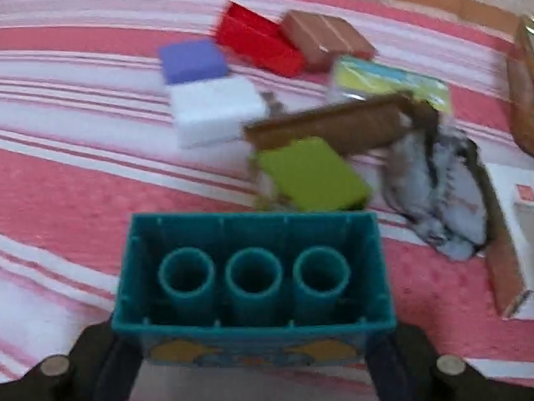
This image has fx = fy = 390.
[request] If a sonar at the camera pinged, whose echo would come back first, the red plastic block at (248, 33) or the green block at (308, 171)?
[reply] the green block
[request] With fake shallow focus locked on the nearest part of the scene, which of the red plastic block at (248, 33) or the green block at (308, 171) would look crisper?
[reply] the green block
